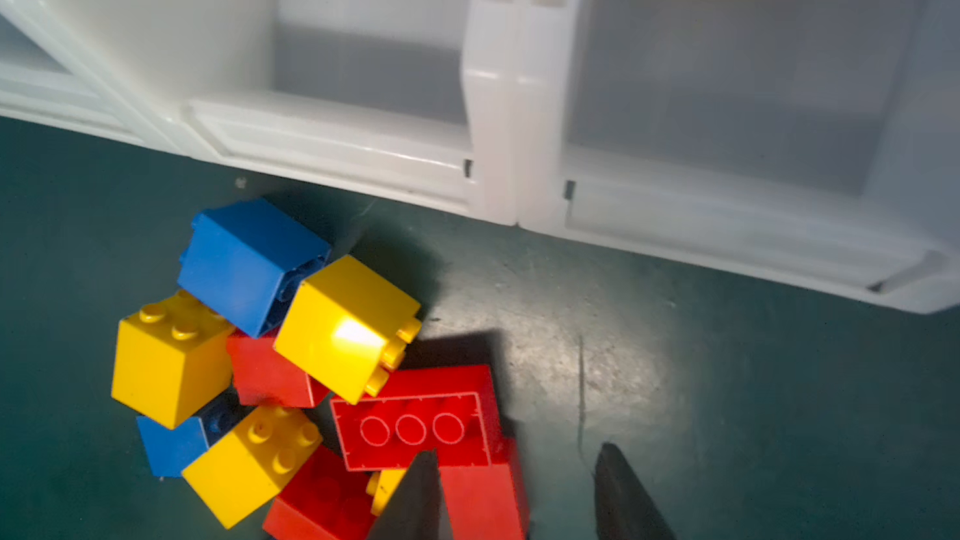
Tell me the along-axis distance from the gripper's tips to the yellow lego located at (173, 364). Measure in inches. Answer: about 3.1 inches
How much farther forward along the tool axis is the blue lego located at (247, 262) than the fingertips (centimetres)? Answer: about 8.2 centimetres
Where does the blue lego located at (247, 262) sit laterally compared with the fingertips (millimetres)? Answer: left 96 millimetres
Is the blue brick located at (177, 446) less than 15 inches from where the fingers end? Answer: yes
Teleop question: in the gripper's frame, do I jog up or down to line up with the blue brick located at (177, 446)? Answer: down
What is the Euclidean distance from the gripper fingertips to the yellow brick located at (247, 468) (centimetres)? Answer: about 14.9 centimetres
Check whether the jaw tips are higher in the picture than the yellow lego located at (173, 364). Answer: no
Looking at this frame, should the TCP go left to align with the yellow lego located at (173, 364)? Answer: yes
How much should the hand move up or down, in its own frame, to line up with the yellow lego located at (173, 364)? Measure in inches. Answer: down 1.6 inches
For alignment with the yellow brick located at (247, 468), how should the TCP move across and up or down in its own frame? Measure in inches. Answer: left 4.3 inches; down 3.2 inches
